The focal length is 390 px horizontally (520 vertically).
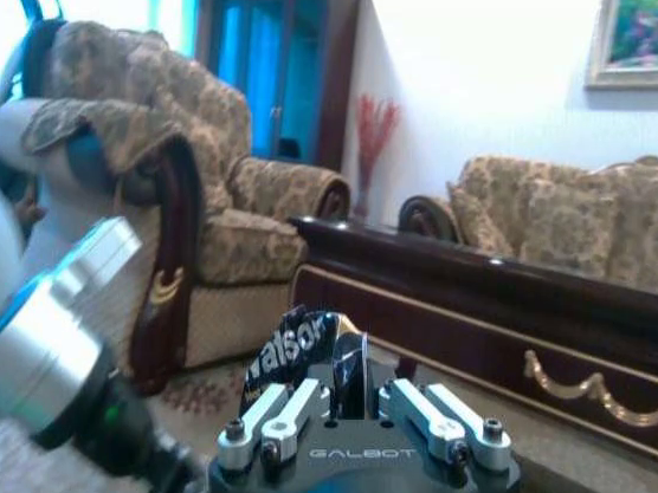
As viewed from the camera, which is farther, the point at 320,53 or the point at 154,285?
the point at 320,53

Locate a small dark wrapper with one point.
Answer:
(294, 343)

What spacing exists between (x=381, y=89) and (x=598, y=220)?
177.9 centimetres

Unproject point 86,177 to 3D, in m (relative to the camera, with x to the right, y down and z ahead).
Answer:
(-0.702, -0.149, 1.115)

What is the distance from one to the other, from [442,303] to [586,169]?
6.157ft

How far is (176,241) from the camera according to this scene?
118.9 centimetres

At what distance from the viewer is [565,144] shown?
243.8 centimetres

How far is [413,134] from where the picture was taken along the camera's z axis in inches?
118.95

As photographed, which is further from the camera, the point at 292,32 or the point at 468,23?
the point at 292,32

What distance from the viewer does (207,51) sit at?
383.9cm

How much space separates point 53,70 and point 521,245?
234.6cm

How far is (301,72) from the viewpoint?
128.51 inches

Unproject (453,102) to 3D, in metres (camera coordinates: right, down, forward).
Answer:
(0.930, -0.804, 2.846)

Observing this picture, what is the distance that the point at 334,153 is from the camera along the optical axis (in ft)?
10.81

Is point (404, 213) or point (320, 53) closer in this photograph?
point (404, 213)

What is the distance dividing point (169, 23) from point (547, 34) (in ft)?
10.74

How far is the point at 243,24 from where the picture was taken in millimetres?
3582

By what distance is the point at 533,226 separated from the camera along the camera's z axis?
2.13 m
